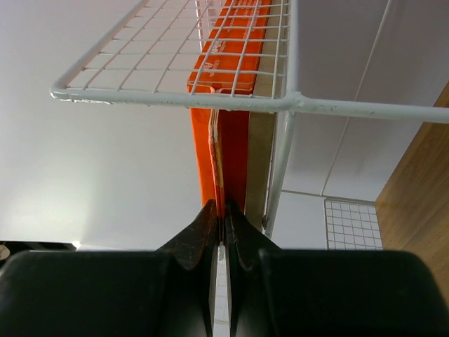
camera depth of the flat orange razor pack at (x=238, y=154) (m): 0.106
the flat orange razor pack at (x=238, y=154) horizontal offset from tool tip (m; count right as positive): +0.009
